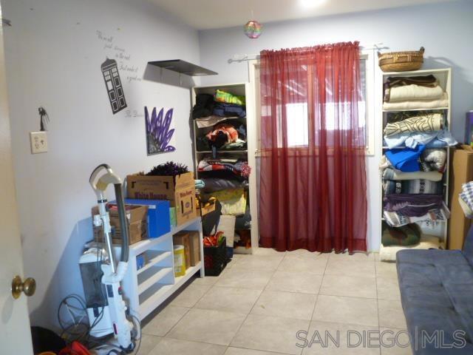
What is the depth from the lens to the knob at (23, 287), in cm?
101.0
